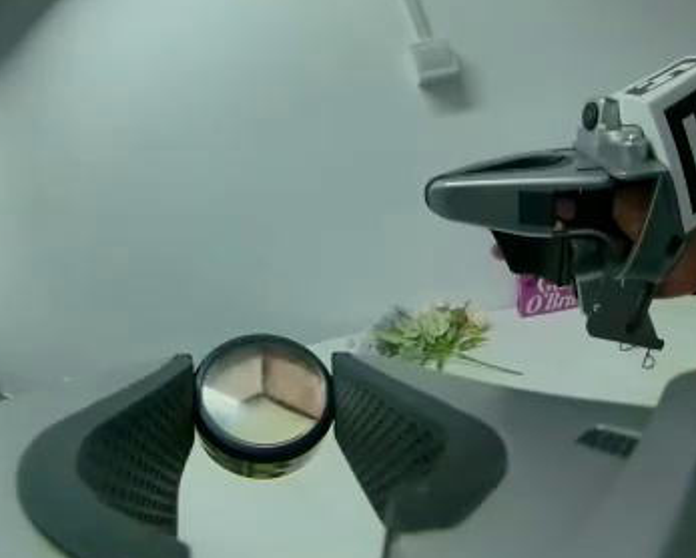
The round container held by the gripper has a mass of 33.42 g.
What's the z-distance of the surface at [434, 326] from the camera? Reply in plain English.
=> Approximately 0.650m.
distance from camera to the compact at [261, 406]? Reply in plain English.
=> Approximately 0.097m.
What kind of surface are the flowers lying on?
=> A white tabletop
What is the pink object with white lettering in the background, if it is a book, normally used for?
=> A book is normally used for reading.
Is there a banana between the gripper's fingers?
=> No, there is no banana between the gripper's fingers.
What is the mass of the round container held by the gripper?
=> 33.42 g
In three-dimensional space, how far apart are the surface at [45, 105] and the compact at [261, 406]? Reply in plain English.
=> I'd say 1.443m.
